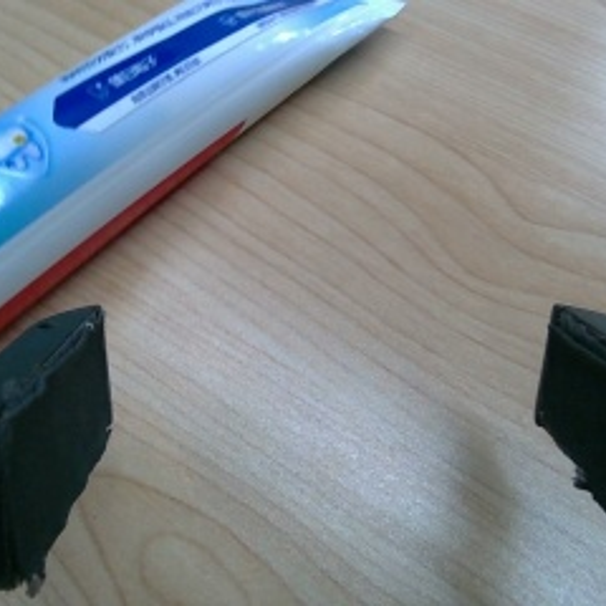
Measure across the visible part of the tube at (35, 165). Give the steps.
True span ≈ 3.7 cm
Endpoints: (3, 113), (91, 255)
Span in pixels = √((91 − 3)² + (255 − 113)²) = 167 px
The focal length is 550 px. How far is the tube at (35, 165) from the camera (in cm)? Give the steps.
Depth = focal length × true span / span in pixels = 550 × 3.7 / 167 = 12.2 cm
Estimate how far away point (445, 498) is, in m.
0.115
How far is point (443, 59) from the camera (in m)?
0.183
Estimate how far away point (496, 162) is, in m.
0.160
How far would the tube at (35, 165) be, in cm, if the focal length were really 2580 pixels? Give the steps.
Depth = focal length × true span / span in pixels = 2580 × 3.7 / 167 = 57.2 cm
